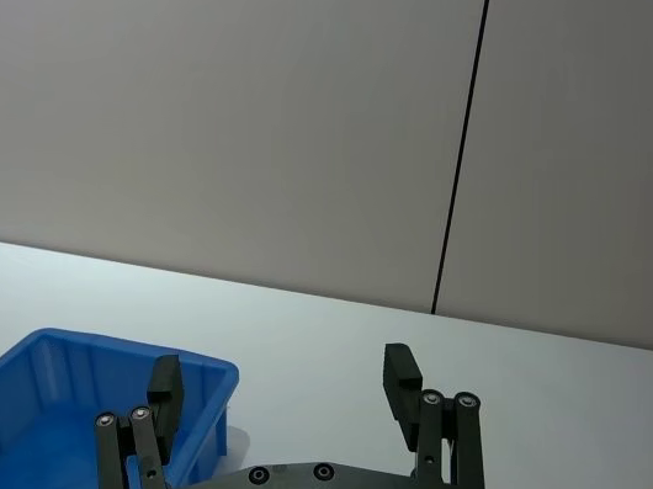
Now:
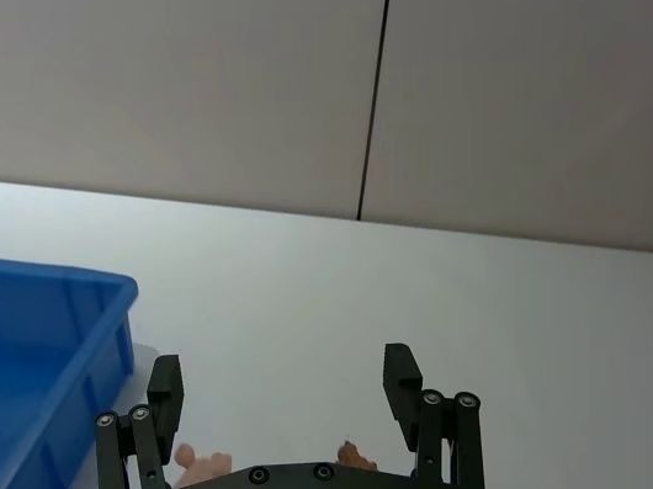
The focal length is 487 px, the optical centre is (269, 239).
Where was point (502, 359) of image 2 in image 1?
[591, 472]
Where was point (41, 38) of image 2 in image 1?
[153, 139]
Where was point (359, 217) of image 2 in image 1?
[433, 311]
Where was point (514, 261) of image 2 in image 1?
[596, 367]
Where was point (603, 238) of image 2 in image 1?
out of view
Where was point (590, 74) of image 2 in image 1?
out of view
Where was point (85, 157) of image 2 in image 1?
[178, 241]
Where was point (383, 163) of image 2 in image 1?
[460, 261]
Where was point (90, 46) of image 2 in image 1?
[194, 146]
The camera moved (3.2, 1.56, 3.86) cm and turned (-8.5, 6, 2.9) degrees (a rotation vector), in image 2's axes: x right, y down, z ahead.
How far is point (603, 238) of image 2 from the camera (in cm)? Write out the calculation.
Match in image 1: out of view, so can't triangulate
Depth ≈ 51.4 cm
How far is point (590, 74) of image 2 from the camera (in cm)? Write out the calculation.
Match in image 1: out of view, so can't triangulate
Depth ≈ 43.4 cm
